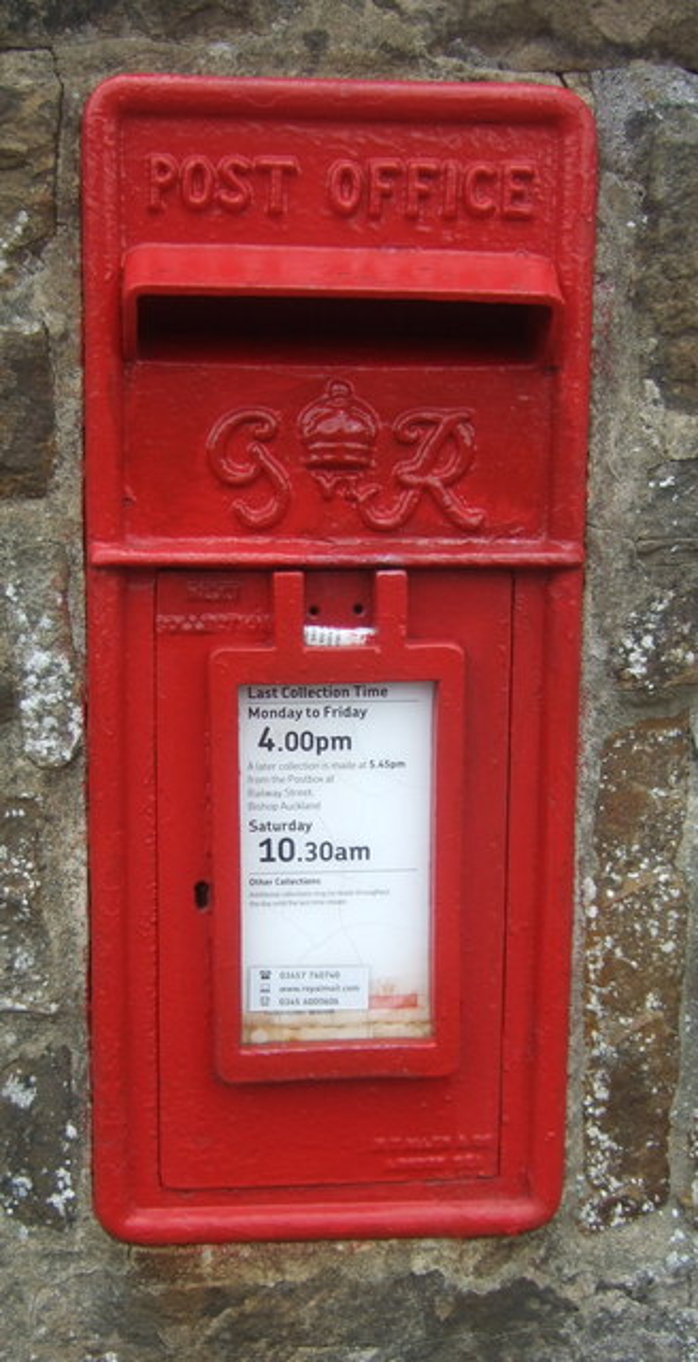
(1) How wide does the hand have to open to take the glass covered notice frame at pixel (337, 850)?
Solution: 4.4in
(2) How far is the glass covered notice frame at pixel (337, 850) from where the picture was taken?
Solution: 32.3in
(3) The glass covered notice frame at pixel (337, 850): how long?
Solution: 9.2in
(4) Hey, how wide's the white collection notice at pixel (337, 860)?
Solution: 3.4in
